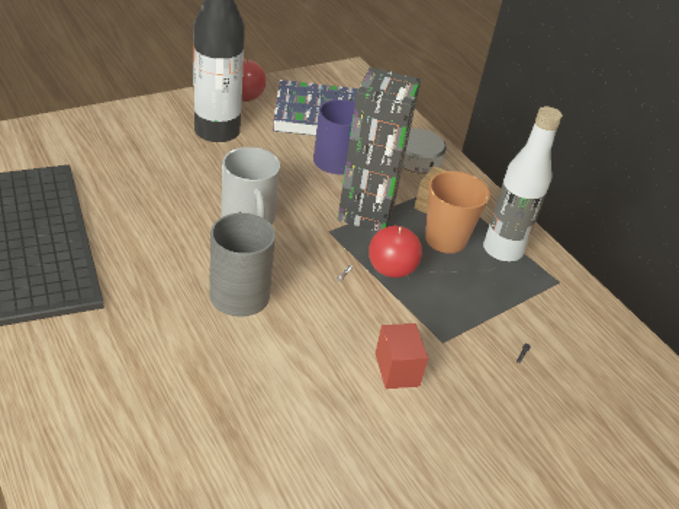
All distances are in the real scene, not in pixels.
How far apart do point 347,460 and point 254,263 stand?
10.27 inches

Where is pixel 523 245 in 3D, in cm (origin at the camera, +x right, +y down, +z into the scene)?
(26.3, -1.2, 117.7)

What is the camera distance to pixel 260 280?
1.02 m

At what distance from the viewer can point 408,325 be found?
99.4 cm

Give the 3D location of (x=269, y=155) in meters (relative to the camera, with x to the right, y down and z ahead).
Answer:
(-0.101, -0.141, 1.167)

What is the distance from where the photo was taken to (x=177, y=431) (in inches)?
35.56

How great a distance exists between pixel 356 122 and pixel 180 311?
342 mm

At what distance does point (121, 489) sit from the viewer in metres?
0.84

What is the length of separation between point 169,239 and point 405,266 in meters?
0.33

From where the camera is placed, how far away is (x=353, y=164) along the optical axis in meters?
1.14

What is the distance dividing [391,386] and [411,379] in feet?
0.09

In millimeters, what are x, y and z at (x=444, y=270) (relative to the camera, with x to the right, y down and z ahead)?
(149, 23, 1159)

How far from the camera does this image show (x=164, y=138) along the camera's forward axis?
4.328ft

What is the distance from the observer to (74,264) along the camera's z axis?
3.464ft

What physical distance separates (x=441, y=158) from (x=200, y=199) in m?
0.40

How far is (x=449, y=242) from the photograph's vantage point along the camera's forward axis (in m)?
1.17

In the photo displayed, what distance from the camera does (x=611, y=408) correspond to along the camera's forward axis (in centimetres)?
100.7

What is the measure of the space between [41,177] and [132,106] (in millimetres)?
255
